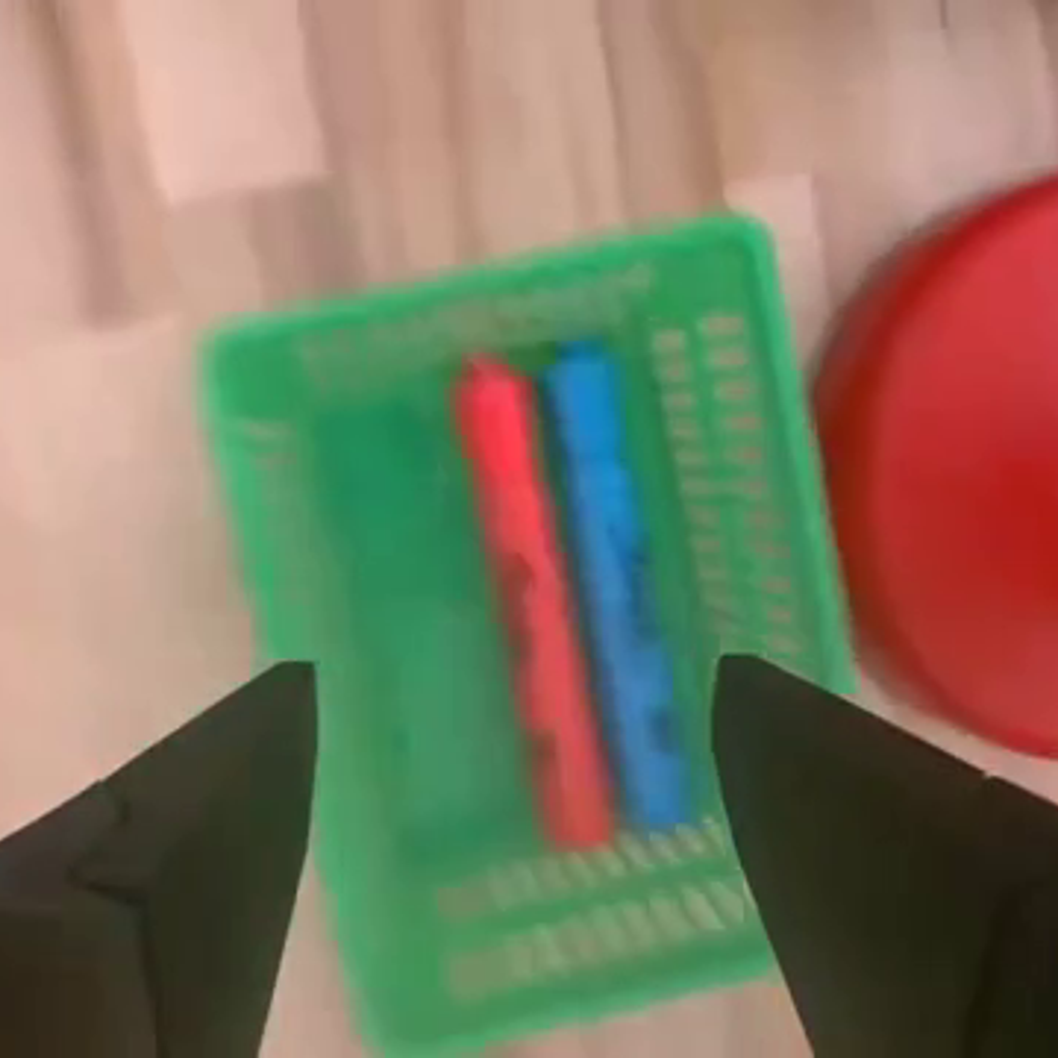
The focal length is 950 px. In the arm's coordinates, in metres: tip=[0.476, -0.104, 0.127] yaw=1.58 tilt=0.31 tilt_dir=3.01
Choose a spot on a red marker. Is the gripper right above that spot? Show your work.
Red marker: at (509, 589)
Where the gripper would land: (451, 582)
Error right in the picture ≈ 0.014 m
Error up in the picture ≈ -0.001 m
Picture right, in the arm's axes = (cos(yaw), sin(yaw)) = (cos(1.58), sin(1.58)) = (-0.009, 1.000)
Picture up, in the arm's axes = (-sin(yaw), cos(yaw)) = (-1.000, -0.009)
Move = error right × picture right + error up × picture up = 0.014 × (-0.009, 1.000) + (-0.001) × (-1.000, -0.009) = (0.001, 0.014) m
Goal = tip + move = (0.476, -0.104) + (0.001, 0.014) = (0.477, -0.090) m
Distance to move = √(0.001² + 0.014²) = 0.014 m
Lined up (within 0.02 m)? 0.014 < 0.02, so yes
